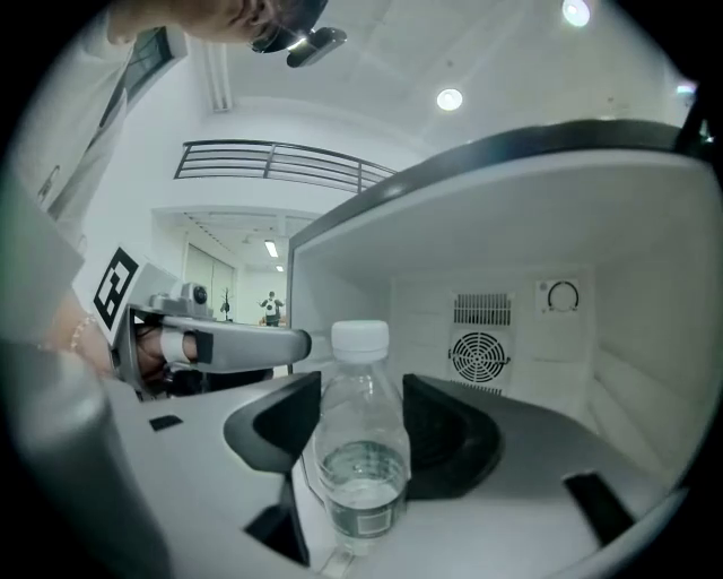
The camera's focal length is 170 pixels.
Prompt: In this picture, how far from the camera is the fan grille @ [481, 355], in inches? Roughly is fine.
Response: approximately 8 inches

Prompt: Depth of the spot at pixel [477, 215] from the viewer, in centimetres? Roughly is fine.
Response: approximately 9 centimetres

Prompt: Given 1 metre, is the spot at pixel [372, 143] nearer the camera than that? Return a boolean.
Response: false

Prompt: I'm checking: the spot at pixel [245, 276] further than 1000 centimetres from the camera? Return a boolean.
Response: false

